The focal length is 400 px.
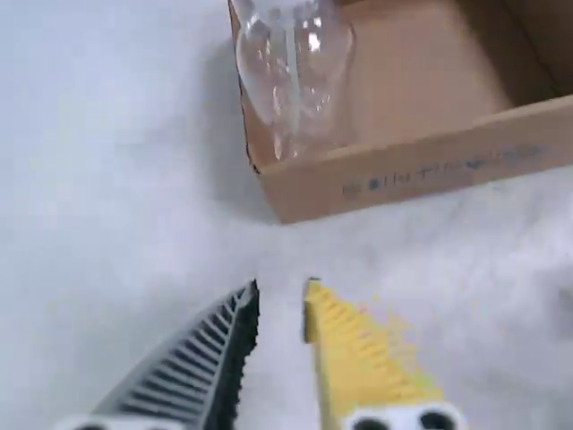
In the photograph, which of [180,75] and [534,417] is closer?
[534,417]

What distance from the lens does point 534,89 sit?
20.9cm

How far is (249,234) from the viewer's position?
0.197 m

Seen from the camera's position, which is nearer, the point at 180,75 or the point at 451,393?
the point at 451,393

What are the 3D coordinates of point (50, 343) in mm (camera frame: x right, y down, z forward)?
(-111, 60, 189)

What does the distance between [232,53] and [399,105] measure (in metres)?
0.108

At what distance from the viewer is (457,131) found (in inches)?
5.75

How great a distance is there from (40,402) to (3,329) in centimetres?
4.3

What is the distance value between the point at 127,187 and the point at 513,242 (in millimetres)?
192

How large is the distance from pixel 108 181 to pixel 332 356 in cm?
17.5

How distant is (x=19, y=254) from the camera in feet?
0.694

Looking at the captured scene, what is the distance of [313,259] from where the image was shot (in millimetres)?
187

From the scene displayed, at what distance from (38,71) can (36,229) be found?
0.397 ft

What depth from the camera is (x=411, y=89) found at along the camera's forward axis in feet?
0.723

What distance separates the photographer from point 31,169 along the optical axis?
234 mm

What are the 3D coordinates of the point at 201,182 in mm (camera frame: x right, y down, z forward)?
(-46, -18, 214)

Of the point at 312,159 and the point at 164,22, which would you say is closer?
the point at 312,159

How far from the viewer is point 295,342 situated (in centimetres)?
17.5

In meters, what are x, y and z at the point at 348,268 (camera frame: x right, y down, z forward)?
(0.028, 0.024, 0.183)

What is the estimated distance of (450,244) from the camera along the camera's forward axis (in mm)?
182

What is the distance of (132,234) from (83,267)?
0.028 meters
